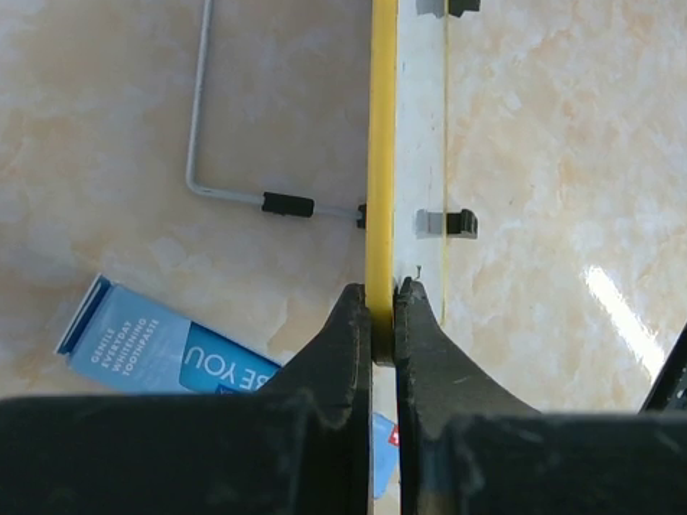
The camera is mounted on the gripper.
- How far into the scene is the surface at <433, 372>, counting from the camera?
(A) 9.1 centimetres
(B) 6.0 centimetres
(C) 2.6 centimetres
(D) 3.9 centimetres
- (A)
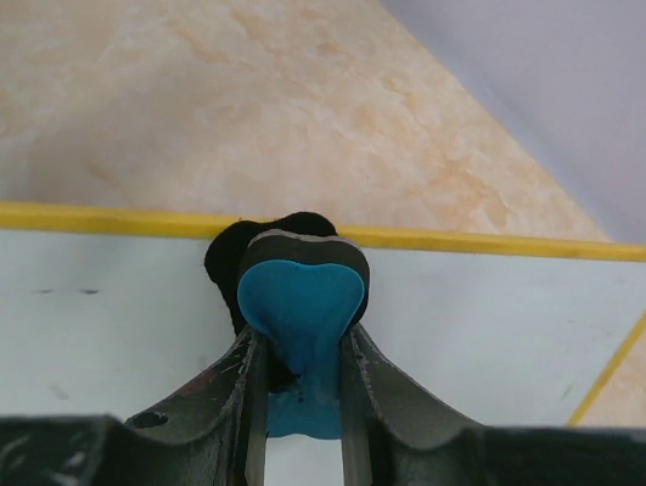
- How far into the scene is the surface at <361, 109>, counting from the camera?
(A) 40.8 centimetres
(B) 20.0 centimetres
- (A)
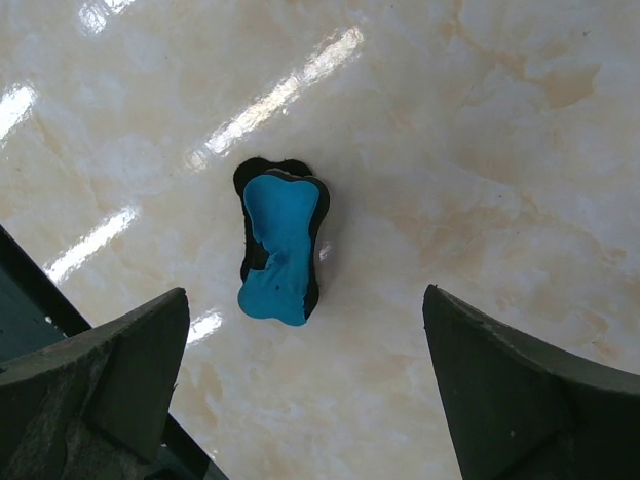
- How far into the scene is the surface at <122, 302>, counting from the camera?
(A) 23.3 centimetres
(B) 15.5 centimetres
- (A)
